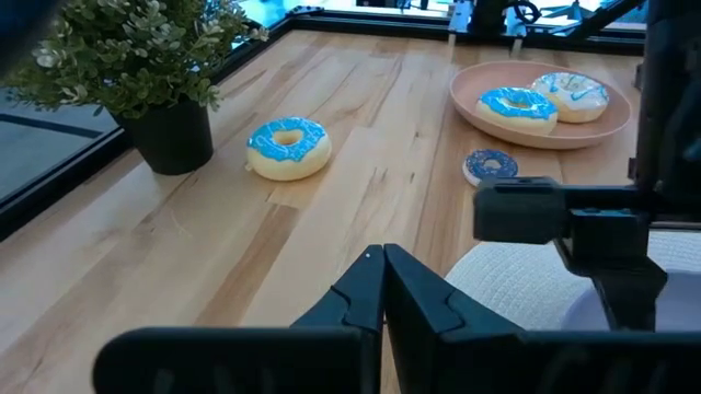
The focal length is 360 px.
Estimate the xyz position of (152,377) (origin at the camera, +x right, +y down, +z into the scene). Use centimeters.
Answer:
(-2.0, 1.8, 3.6)

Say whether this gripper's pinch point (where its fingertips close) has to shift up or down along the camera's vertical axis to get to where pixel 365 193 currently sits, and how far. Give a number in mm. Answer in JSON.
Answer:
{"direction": "up", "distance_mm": 26}

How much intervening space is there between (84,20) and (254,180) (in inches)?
6.60

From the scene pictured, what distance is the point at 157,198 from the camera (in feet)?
1.055

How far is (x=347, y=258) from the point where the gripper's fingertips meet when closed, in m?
0.158

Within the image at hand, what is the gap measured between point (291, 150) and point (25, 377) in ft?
0.766

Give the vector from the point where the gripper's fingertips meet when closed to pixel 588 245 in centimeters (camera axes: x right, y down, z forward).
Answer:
(7.6, -0.3, 2.0)

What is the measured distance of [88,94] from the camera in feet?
0.768

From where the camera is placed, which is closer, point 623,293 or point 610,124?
point 623,293

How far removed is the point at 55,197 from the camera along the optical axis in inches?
12.70

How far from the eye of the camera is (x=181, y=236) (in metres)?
0.285

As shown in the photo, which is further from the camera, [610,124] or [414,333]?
[610,124]

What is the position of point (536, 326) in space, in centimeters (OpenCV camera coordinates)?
(11.3, 7.8, 21.8)

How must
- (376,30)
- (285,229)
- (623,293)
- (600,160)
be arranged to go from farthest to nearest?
(376,30) > (600,160) > (285,229) > (623,293)

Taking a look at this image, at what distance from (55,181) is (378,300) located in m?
0.380

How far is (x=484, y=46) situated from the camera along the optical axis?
0.594 metres

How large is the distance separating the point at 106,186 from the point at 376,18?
534 mm

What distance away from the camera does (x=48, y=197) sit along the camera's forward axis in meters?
0.320

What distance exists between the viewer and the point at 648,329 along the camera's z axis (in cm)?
13.7

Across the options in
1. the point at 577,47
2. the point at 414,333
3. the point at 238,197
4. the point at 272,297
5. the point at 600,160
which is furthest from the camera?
the point at 577,47

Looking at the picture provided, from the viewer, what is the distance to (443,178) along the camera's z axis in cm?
33.4

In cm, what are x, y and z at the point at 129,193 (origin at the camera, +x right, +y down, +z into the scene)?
(-20.8, -0.8, 32.8)

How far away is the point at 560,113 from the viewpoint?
0.382 meters

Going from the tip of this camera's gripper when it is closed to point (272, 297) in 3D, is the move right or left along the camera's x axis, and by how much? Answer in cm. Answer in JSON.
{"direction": "left", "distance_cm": 6.5}

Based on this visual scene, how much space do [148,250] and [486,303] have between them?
9.96 inches

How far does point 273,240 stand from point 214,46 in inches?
6.28

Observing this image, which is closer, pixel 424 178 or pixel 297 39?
pixel 424 178
